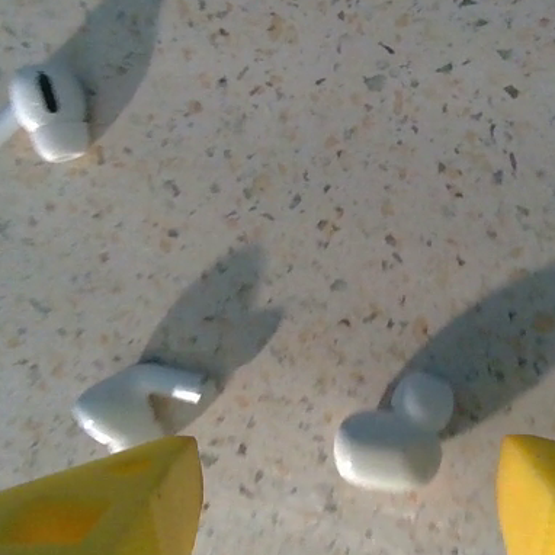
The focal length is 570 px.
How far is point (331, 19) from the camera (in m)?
0.120
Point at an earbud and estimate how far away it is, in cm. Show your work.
Location: (48, 106)
Edges: (32, 144), (46, 63)
Apparent size = √((46 - 32)² + (144 - 63)²) = 82 px
Physical size ≈ 1.9 cm
Distance = focal length · physical size / apparent size = 570 · 1.9 / 82 = 13.2 cm
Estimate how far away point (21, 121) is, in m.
0.132
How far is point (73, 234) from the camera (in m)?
0.143
